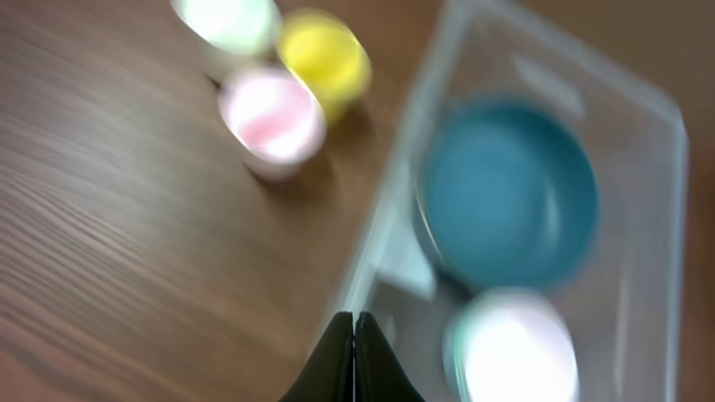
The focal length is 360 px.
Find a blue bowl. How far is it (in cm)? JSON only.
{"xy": [507, 194], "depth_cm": 40.7}
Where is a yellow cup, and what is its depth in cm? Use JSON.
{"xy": [321, 51], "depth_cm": 36.0}
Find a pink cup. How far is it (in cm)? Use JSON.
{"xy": [272, 113], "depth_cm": 34.9}
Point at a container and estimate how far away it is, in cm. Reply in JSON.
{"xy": [235, 26], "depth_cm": 31.7}
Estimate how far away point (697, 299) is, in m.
0.501
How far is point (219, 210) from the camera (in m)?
0.344
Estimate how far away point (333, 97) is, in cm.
32.8
